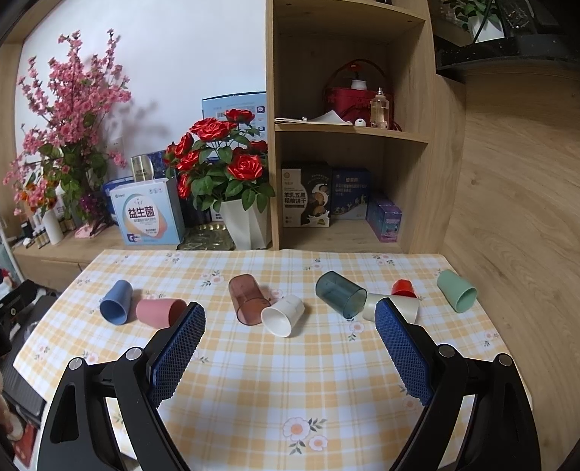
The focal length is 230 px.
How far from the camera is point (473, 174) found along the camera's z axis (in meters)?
0.476

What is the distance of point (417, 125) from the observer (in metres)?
0.554

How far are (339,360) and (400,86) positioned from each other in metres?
0.809

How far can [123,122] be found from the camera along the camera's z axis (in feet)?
2.684

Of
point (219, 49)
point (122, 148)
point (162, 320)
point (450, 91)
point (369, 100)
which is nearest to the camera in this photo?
point (162, 320)

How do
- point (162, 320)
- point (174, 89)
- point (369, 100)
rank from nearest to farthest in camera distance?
point (162, 320)
point (369, 100)
point (174, 89)

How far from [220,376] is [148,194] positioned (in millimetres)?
640

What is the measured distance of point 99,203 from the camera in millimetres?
882

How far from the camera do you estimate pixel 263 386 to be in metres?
0.317

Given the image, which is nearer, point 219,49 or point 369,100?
point 369,100

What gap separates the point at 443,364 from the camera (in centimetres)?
6.0

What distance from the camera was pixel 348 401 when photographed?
0.935 ft

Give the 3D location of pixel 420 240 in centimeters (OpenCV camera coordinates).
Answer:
(40.5, 1.1, 64.9)

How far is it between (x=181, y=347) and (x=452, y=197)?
74.6 cm

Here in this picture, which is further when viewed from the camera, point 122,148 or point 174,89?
point 122,148

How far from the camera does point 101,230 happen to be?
3.013 ft

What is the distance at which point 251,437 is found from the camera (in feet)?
0.771

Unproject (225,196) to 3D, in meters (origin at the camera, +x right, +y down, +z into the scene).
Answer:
(-0.170, -0.102, 0.597)

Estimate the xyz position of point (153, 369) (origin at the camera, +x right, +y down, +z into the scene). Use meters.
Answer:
(-0.047, 0.045, 0.061)

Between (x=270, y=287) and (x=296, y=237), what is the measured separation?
29.5 centimetres

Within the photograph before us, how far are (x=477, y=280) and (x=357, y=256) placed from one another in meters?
0.363

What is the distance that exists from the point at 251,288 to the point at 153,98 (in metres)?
0.950

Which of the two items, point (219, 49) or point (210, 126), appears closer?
point (210, 126)
